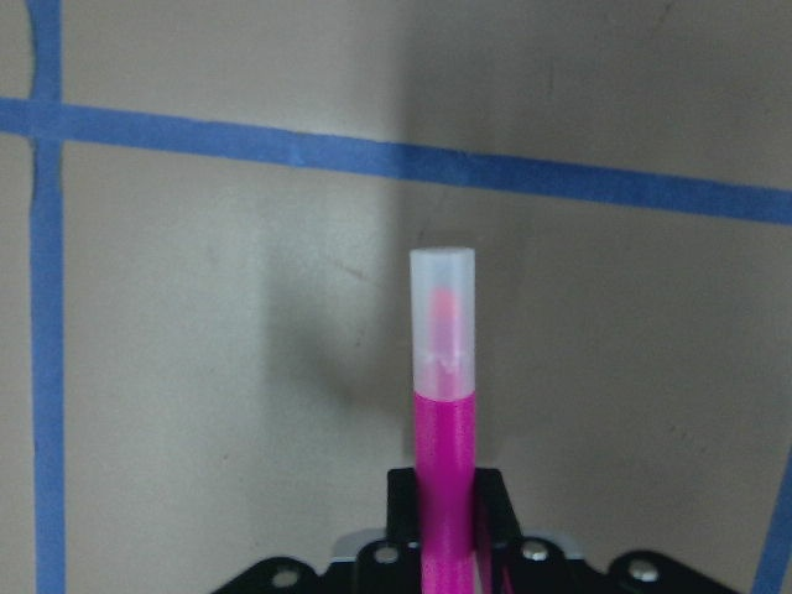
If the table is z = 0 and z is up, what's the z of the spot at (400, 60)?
The spot at (400, 60) is 0.0 inches above the table.
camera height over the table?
The camera is 6.7 inches above the table.
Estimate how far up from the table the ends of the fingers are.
The fingertips are 1.0 inches off the table.
